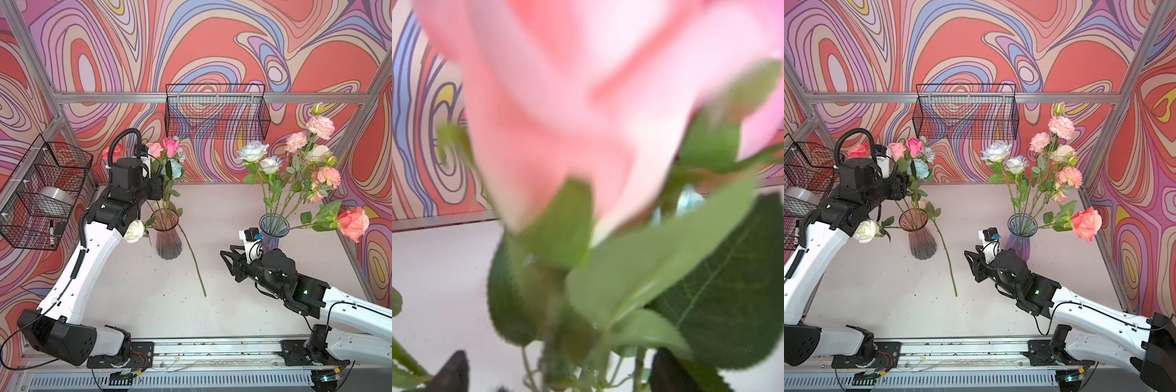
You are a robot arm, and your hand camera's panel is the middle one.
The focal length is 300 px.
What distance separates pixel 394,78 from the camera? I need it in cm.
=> It's roughly 38.0 centimetres from the lens.
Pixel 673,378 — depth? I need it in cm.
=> About 8.4 centimetres from the camera.
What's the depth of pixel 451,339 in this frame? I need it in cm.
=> Maybe 42.5 centimetres.
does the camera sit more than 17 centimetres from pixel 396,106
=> yes
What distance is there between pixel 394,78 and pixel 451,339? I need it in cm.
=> I get 36.1 centimetres.
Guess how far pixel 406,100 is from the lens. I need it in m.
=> Maybe 0.404 metres.
